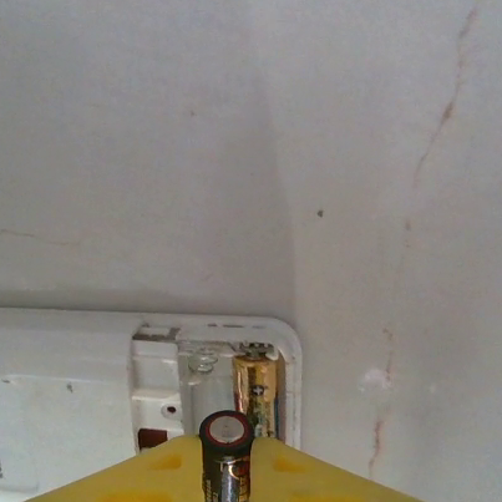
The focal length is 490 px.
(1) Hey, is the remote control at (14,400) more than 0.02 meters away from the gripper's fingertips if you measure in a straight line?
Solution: yes
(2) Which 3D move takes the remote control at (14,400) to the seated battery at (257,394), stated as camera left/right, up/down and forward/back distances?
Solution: right: 0.055 meters; up: 0.003 meters; back: 0.005 meters
